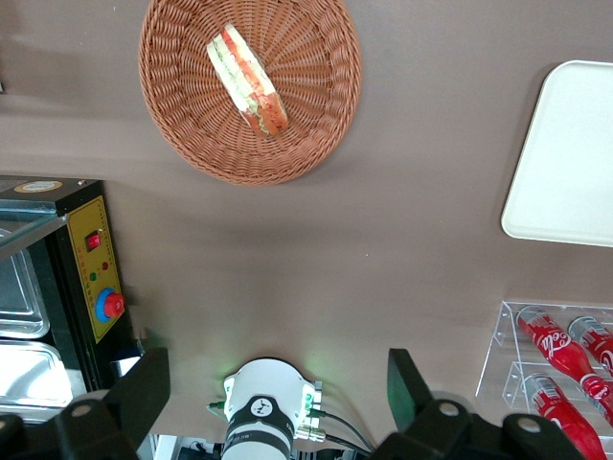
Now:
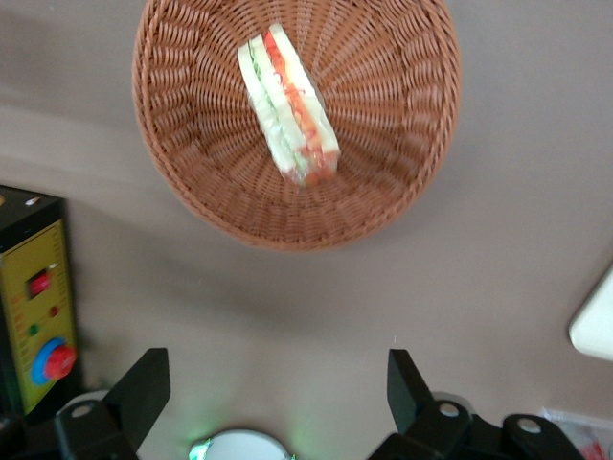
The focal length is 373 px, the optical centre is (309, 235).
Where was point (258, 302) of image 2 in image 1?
[255, 240]
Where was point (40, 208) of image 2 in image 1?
[88, 185]
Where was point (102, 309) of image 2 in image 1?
[139, 267]
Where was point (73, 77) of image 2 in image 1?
[99, 88]
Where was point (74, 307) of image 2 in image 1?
[118, 269]
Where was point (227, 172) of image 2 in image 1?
[215, 137]
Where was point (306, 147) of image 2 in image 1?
[254, 93]
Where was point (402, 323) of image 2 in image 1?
[369, 239]
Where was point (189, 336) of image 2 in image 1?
[208, 280]
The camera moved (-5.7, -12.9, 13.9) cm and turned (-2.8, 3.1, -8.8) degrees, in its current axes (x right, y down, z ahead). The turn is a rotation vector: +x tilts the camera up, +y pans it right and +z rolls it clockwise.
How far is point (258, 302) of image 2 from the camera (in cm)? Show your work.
Same point in image 1: (255, 240)
Lens distortion: small
With the camera's turn undone = (255, 240) rotated by (2.8, -3.1, 8.8) degrees = (235, 212)
Disparity in y = 212 - 302 = -90 px
Pixels from centre = 212 - 235 = -23 px
Depth = (focal length * move down - pixels from centre * move ahead) / disparity = (373 * (-12.9) - (-23) * 13.9) / (-90) = (-4811.7 - (-319.7)) / (-90) = -4492 / (-90) = 49.9 cm
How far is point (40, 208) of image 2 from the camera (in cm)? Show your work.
Same point in image 1: (88, 185)
Lens distortion: small
With the camera's turn undone = (88, 185) rotated by (2.8, -3.1, 8.8) degrees = (70, 128)
Disparity in y = 128 - 208 = -80 px
Pixels from centre = 128 - 235 = -107 px
Depth = (focal length * move down - pixels from centre * move ahead) / disparity = (373 * (-12.9) - (-107) * 13.9) / (-80) = (-4811.7 - (-1487.3)) / (-80) = -3324.4 / (-80) = 41.6 cm
